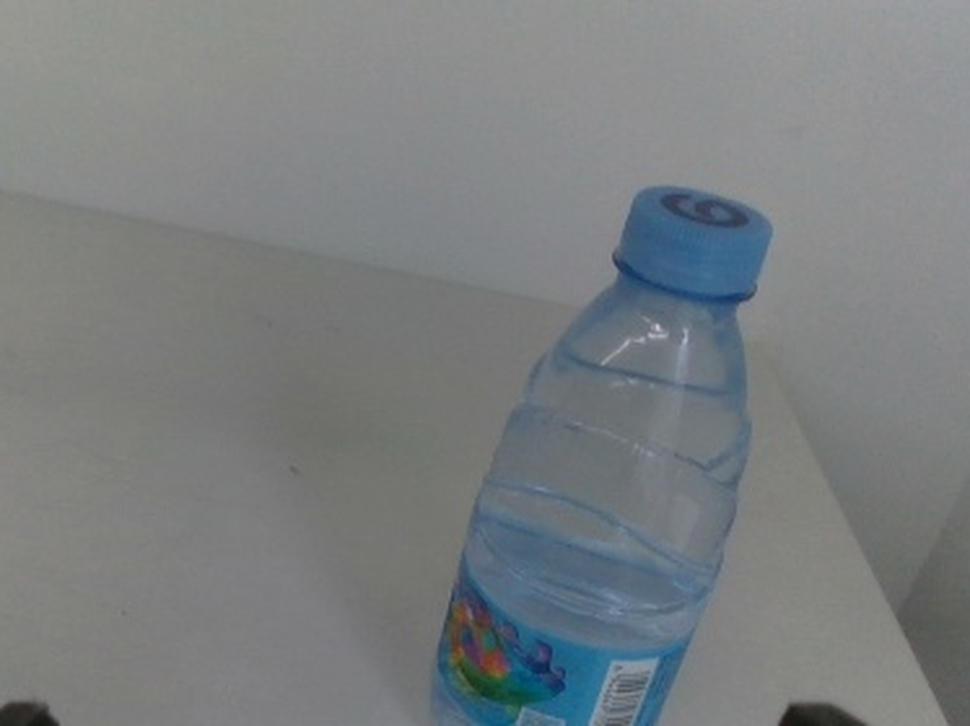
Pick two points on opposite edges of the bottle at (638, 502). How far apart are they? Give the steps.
Actual size ≈ 5.7 cm
Endpoints: (496, 455), (728, 532)
Size in the image = √((728 − 496)² + (532 − 455)²) = 244 px
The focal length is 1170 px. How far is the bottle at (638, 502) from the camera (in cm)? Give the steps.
Distance = focal length × actual size / size in the image = 1170 × 5.7 / 244 = 27.3 cm
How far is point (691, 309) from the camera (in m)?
0.243
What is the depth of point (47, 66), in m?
0.597
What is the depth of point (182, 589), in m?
0.372
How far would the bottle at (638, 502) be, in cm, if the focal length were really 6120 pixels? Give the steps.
Distance = focal length × actual size / size in the image = 6120 × 5.7 / 244 = 143.0 cm
